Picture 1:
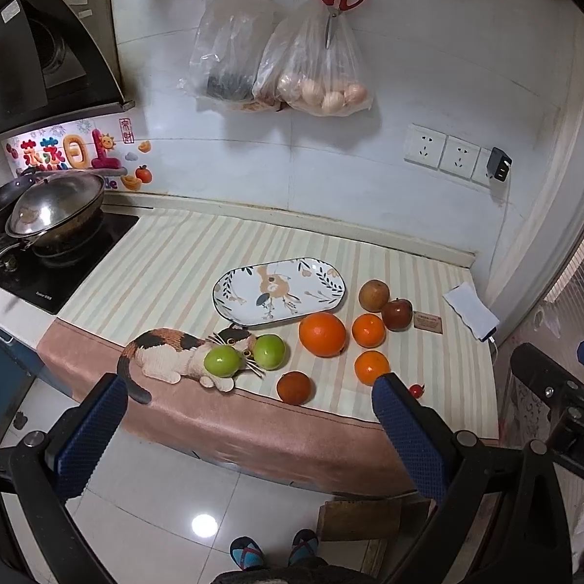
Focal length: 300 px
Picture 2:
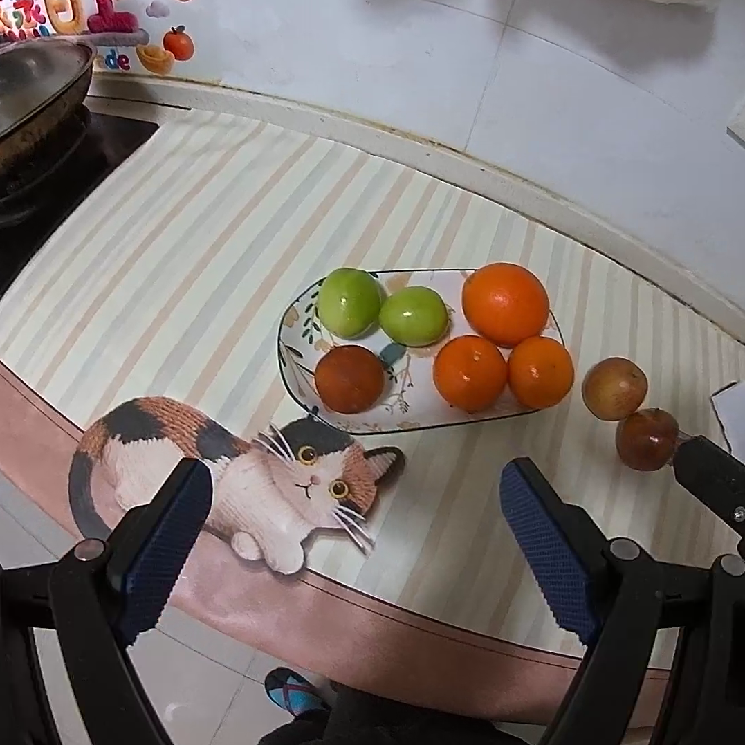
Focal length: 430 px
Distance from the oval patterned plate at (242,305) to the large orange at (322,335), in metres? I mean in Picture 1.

0.188

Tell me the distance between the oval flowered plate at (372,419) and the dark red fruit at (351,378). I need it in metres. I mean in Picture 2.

0.051

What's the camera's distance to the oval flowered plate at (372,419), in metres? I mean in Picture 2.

0.357

